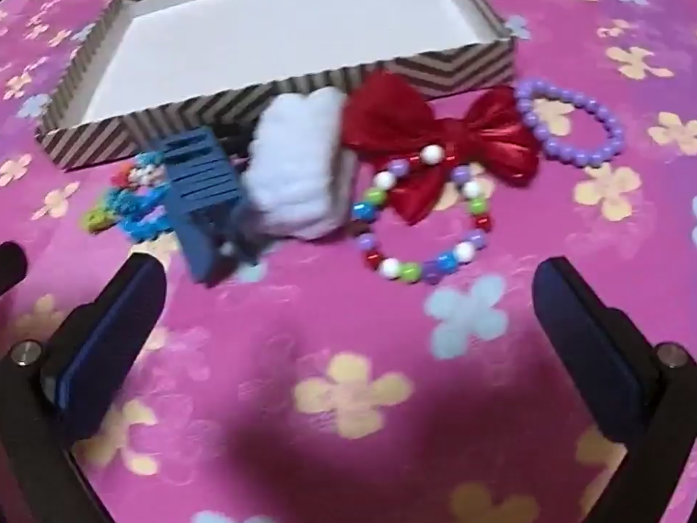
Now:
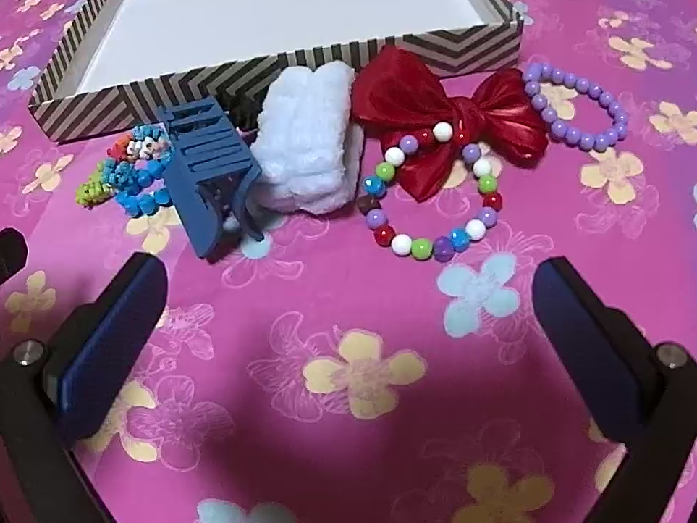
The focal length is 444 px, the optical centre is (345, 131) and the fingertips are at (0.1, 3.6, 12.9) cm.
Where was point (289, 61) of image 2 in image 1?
[281, 89]
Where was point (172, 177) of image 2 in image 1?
[171, 204]
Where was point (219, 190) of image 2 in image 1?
[213, 217]
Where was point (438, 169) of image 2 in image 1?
[429, 191]
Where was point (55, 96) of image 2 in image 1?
[60, 126]
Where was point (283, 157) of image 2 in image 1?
[273, 185]
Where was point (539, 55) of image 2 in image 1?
[534, 70]
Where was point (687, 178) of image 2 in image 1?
[686, 191]
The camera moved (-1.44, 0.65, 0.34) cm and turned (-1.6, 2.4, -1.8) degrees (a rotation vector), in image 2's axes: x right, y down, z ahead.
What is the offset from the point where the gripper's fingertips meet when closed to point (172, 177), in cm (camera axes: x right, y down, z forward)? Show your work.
In image 1: (171, 204)
Lens distortion: too large to triangulate
Depth ≈ 21.8 cm
Right of the camera ≈ -9.0 cm
Down from the camera ≈ 2.4 cm
From the fingertips = (right, down, depth) - fingertips = (-9.0, 2.4, 21.8) - (0.1, 3.6, 12.9) = (-9.1, -1.2, 8.9) cm
Is that point where the fingertips would close? no
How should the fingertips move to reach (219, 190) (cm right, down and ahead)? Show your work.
In image 1: (213, 217)
Lens distortion: too large to triangulate
Depth ≈ 18.0 cm
Right of the camera ≈ -5.3 cm
Down from the camera ≈ 2.5 cm
From the fingertips = (right, down, depth) - fingertips = (-5.3, 2.5, 18.0) - (0.1, 3.6, 12.9) = (-5.4, -1.1, 5.1) cm
Is that point where the fingertips would close? no
